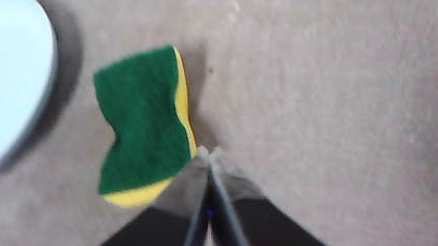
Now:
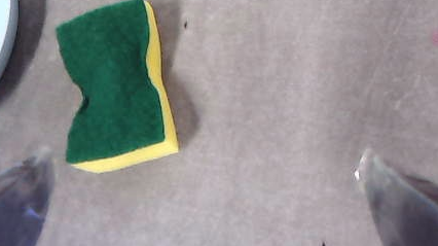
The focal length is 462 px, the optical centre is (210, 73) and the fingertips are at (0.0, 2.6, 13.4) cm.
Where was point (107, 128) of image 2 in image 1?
[138, 161]
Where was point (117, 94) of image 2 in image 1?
[148, 130]
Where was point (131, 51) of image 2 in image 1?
[161, 93]
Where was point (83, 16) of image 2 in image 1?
[119, 62]
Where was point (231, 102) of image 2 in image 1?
[254, 139]
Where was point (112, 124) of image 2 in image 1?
[143, 157]
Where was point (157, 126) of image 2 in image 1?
[185, 158]
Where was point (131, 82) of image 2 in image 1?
[161, 120]
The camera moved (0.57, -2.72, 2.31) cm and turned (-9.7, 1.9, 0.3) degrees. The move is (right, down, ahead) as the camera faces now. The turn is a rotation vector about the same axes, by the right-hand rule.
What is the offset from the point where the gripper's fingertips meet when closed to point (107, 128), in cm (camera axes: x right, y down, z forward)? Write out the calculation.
Same point in image 1: (138, 161)
Lens distortion: small
Without the rotation = (138, 161) rotated by (9.7, -1.9, -0.3) degrees = (124, 82)
Disparity in y = 82 - 128 = -46 px
Pixels from centre = 82 - 73 = 9 px
Depth = (focal length × move down - pixels from centre × move ahead) / disparity = (462 × (-2.72) - 9 × 2.31) / (-46) = (-1256.64 - 20.79) / (-46) = -1277.43 / (-46) = 27.8 cm
Right of the camera = (x - centre x) × depth / focal length = (107 - 210) × 27.8 / 462 = -6.2 cm
Down from the camera = (y - centre y) × depth / focal length = (128 - 73) × 27.8 / 462 = 3.3 cm
Offset = (right, down, depth) - fingertips = (-6.2, 3.3, 27.8) - (0.0, 2.6, 13.4) = (-6.2, 0.7, 14.4) cm
Between the fingers? no
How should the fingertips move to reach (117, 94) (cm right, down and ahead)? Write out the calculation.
Same point in image 1: (148, 130)
Lens distortion: small
Without the rotation = (148, 130) rotated by (9.7, -1.9, -0.3) degrees = (133, 52)
Disparity in y = 52 - 94 = -42 px
Pixels from centre = 52 - 73 = -21 px
Depth = (focal length × move down - pixels from centre × move ahead) / disparity = (462 × (-2.72) - (-21) × 2.31) / (-42) = (-1256.64 - (-48.51)) / (-42) = -1208.13 / (-42) = 28.8 cm
Right of the camera = (x - centre x) × depth / focal length = (117 - 210) × 28.8 / 462 = -5.8 cm
Down from the camera = (y - centre y) × depth / focal length = (94 - 73) × 28.8 / 462 = 1.3 cm
Offset = (right, down, depth) - fingertips = (-5.8, 1.3, 28.8) - (0.0, 2.6, 13.4) = (-5.8, -1.3, 15.4) cm
Between the fingers? no
